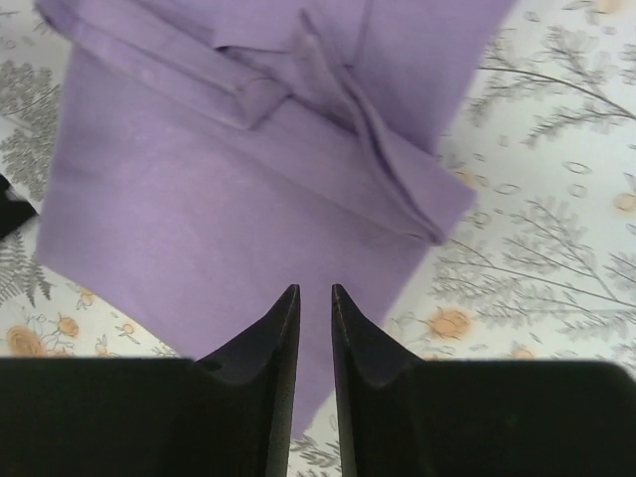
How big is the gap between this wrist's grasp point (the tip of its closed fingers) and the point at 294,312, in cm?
3.3

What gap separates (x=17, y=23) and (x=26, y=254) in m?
0.159

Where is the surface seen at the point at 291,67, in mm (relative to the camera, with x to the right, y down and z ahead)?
(-13, -88, 194)

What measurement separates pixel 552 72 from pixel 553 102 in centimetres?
1.4

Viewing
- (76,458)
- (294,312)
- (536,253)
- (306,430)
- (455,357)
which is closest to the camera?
(76,458)

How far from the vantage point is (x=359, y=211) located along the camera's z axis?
20.9 centimetres

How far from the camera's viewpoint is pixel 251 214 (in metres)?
0.234

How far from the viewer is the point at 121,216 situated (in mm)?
261

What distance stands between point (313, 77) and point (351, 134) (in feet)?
0.110

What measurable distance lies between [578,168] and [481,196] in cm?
4.5

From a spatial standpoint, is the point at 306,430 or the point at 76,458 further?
the point at 306,430

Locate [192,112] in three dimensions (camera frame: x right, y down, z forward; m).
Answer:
(-0.073, -0.076, 0.226)

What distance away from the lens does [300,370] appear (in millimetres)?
260

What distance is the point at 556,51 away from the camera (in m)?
0.175

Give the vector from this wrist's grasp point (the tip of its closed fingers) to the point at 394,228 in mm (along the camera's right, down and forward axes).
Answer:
(42, -27, 58)

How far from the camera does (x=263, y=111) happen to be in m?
0.198

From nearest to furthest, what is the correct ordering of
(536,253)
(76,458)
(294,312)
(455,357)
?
(76,458) → (294,312) → (536,253) → (455,357)

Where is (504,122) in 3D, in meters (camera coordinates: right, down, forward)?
(0.090, -0.058, 0.188)

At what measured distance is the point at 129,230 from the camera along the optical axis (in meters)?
0.263

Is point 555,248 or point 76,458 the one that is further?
point 555,248

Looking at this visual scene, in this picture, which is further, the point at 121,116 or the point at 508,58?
the point at 121,116

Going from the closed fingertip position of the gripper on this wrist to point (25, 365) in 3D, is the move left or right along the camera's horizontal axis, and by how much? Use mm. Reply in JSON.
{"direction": "left", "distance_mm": 24}

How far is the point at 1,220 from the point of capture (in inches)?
6.59

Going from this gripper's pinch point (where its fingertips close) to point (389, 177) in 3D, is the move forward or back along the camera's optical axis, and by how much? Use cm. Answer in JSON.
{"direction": "forward", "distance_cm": 4.3}

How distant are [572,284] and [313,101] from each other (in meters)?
0.165

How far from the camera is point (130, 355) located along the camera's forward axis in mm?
298

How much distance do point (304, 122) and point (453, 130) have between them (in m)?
0.075
